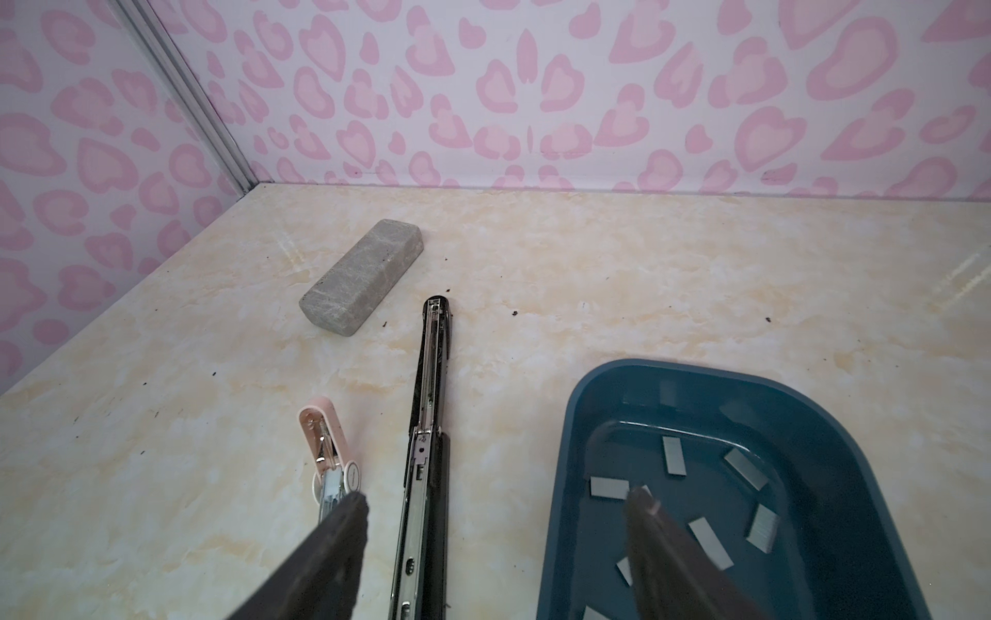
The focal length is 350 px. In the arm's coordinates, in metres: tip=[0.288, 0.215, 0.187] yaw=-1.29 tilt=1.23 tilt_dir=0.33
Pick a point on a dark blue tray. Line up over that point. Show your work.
Dark blue tray: at (698, 373)
Spot straight below the gripper: (531, 597)
Gap right in the image ≈ 0.127 m
Gap up in the image ≈ 0.105 m
Image right, in the arm's axes = (cos(yaw), sin(yaw)) = (cos(-1.29), sin(-1.29)) = (0.277, -0.961)
Image up, in the arm's axes = (-sin(yaw), cos(yaw)) = (0.961, 0.277)
Move = gap right × image right + gap up × image up = 0.127 × (0.277, -0.961) + 0.105 × (0.961, 0.277) = (0.136, -0.093) m
New position = tip + move = (0.288, 0.215) + (0.136, -0.093) = (0.424, 0.122) m
Distance to move = √(0.136² + (-0.093)²) = 0.165 m
Lined up before the move (within 0.02 m)? 0.165 ≥ 0.02, so no
